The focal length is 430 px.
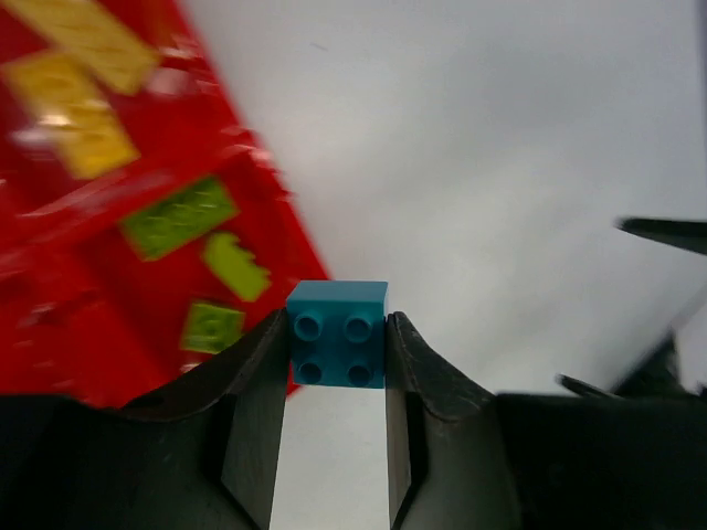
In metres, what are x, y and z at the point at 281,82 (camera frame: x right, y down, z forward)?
(-0.049, -0.136, 0.308)

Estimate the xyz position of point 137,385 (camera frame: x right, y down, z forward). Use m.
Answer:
(-0.109, 0.059, 0.221)

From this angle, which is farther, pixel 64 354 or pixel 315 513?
pixel 315 513

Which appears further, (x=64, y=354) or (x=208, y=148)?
(x=64, y=354)

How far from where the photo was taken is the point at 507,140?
418 millimetres

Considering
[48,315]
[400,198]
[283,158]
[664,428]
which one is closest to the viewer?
[664,428]

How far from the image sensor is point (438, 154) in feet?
1.250

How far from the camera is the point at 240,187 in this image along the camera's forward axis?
27.7 cm

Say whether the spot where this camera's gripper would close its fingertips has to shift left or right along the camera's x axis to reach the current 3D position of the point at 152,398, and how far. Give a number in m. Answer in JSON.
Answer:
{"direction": "left", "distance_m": 0.029}

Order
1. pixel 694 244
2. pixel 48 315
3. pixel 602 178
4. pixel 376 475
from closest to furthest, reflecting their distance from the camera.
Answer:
pixel 694 244, pixel 48 315, pixel 376 475, pixel 602 178

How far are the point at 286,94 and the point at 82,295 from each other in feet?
0.639

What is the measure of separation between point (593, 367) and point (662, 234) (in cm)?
38.8

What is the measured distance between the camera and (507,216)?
1.420ft

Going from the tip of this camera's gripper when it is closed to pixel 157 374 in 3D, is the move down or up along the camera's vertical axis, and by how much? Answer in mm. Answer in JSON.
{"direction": "down", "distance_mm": 37}

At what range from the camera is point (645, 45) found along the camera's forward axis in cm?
49.4

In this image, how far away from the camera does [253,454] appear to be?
3.72 inches

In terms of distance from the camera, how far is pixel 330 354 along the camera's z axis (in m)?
0.139

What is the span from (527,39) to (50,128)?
0.405m

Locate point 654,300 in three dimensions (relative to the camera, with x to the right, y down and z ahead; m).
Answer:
(0.423, 0.040, 0.591)

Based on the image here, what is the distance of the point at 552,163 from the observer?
452 mm

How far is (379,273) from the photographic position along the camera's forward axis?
1.222ft

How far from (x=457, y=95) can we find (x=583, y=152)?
0.189 metres

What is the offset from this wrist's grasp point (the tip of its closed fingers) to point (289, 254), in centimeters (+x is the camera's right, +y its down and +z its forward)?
(-3.2, -2.8, 12.7)

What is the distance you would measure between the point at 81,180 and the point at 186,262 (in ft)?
0.255

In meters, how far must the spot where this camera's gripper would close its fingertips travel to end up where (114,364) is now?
0.133

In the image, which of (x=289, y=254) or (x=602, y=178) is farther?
(x=602, y=178)

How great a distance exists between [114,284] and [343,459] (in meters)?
0.244
